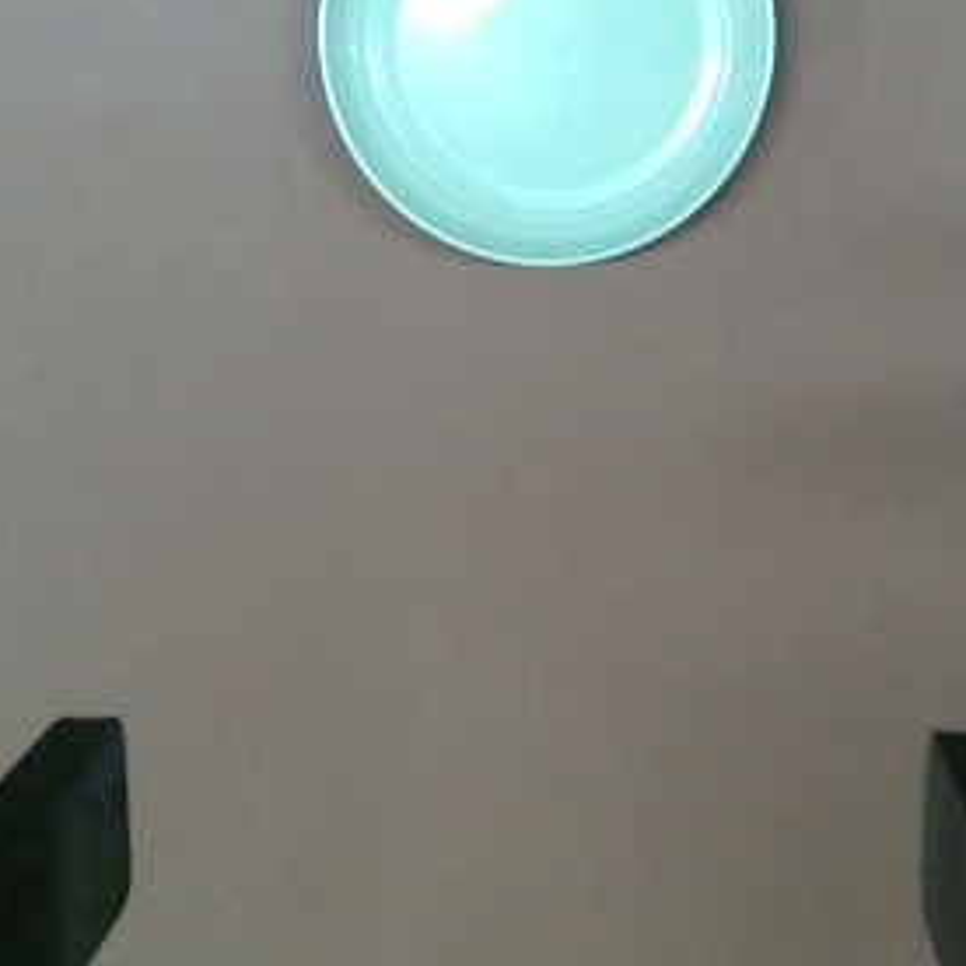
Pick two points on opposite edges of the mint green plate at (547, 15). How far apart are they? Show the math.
Actual size ≈ 19.9 cm
Edge pixels: (320, 35), (775, 35)
Size in the image = 775 - 320 = 455 px
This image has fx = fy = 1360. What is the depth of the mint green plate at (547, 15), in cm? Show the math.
Distance = focal length × actual size / size in the image = 1360 × 19.9 / 455 = 59.5 cm
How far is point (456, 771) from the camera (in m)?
0.674
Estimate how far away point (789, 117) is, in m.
0.622
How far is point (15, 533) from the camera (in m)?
0.656
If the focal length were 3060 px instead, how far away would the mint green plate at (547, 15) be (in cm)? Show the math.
Distance = focal length × actual size / size in the image = 3060 × 19.9 / 455 = 133.8 cm
